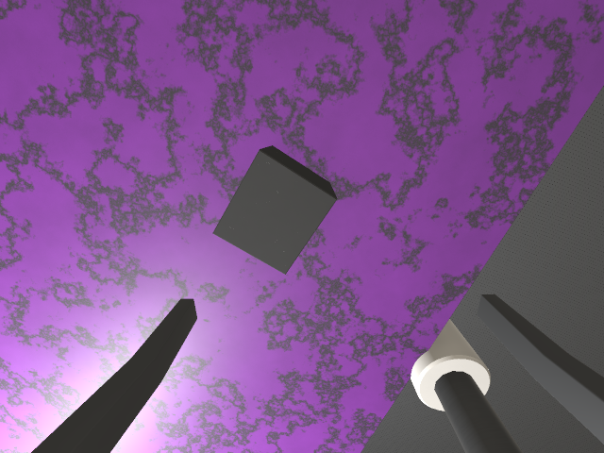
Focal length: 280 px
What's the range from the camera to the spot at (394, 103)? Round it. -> Roughly 26 cm.
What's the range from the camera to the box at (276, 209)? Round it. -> Roughly 21 cm.
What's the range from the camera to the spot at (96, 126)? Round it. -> Roughly 27 cm.
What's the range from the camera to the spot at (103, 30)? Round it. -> Roughly 24 cm.
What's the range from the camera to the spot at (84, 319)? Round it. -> Roughly 34 cm.
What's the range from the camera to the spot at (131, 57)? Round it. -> Roughly 25 cm.
